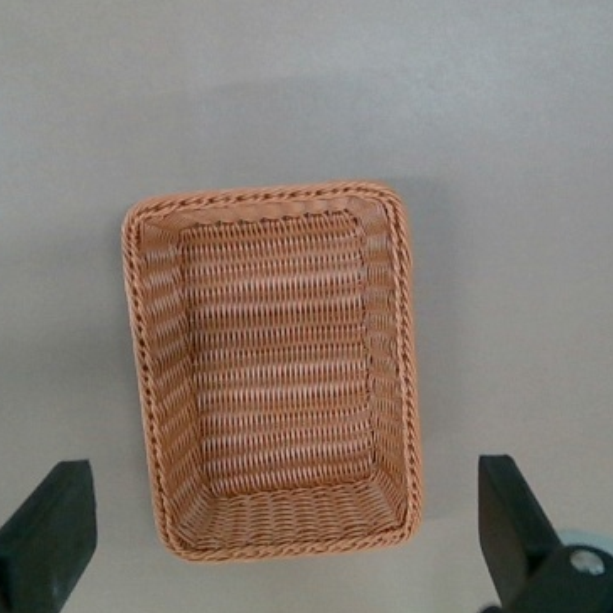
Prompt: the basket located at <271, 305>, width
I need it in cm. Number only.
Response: 24

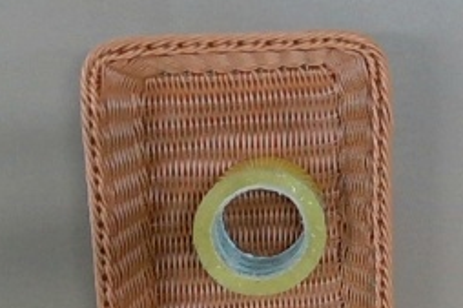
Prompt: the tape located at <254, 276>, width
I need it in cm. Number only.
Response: 11

